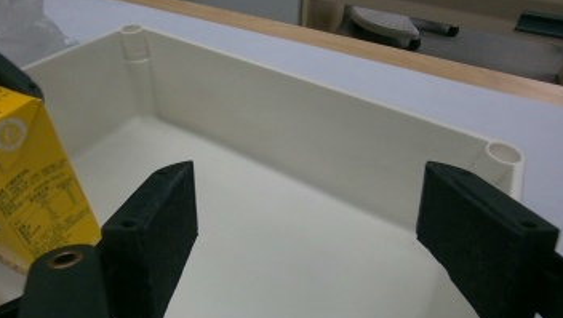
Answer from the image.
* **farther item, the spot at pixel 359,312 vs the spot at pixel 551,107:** the spot at pixel 551,107
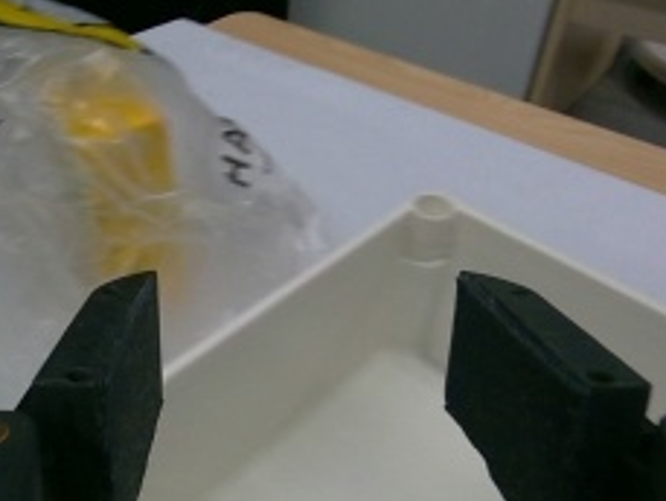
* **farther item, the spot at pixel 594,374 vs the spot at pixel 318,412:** the spot at pixel 318,412
